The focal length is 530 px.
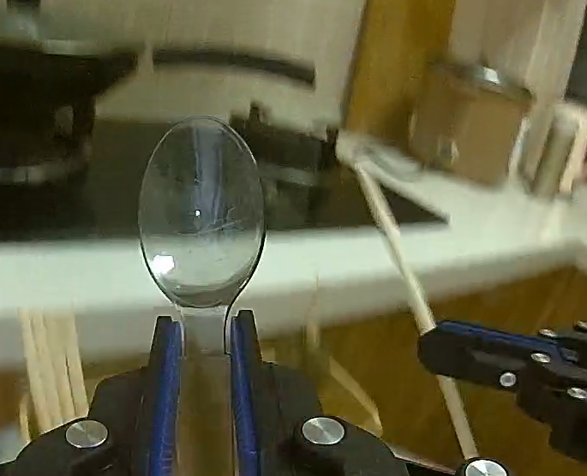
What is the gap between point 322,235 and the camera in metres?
0.601

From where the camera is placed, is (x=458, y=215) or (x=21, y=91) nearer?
(x=21, y=91)

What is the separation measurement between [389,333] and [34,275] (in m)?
0.454

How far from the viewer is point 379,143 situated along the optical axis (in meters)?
1.211

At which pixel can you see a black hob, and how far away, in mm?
(3, 201), 449 mm

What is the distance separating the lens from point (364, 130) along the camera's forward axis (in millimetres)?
1225

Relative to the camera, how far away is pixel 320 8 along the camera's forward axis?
3.481 feet

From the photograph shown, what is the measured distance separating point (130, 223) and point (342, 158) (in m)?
0.528

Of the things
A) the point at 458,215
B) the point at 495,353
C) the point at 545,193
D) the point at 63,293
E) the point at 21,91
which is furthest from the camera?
the point at 545,193

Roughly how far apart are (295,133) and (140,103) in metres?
0.319

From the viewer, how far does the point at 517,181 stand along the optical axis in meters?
1.223

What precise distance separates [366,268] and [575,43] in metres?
1.341

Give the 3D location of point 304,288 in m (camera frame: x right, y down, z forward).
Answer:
(0.011, 0.046, 0.488)

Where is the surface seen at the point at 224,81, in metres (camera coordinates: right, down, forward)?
(-0.132, -0.312, 1.011)

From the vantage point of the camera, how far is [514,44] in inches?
52.82

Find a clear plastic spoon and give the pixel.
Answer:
(202, 218)

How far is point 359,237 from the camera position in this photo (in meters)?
0.623

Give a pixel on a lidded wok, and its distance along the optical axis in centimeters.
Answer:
(12,56), 40.7 centimeters

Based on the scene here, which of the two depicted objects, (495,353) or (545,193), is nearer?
(495,353)

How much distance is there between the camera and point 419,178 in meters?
0.999
